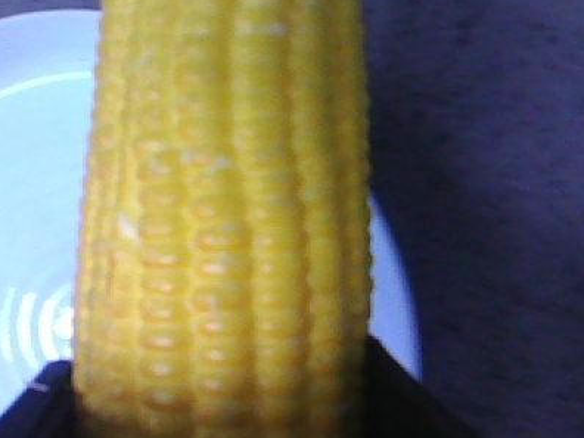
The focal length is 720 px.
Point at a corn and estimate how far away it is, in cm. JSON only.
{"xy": [221, 280], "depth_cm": 9.4}
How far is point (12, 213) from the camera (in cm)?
22.6
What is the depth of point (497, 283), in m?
0.199
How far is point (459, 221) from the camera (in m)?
0.202
